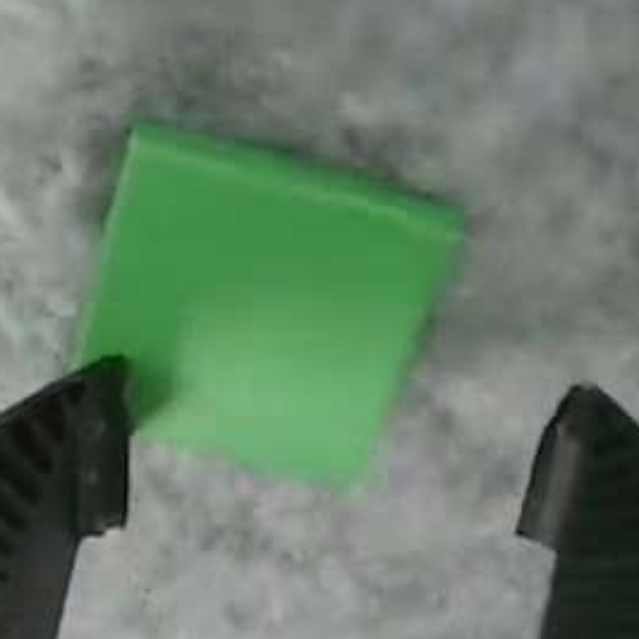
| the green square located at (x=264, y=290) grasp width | 4 centimeters |
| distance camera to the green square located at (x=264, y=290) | 11 centimeters |
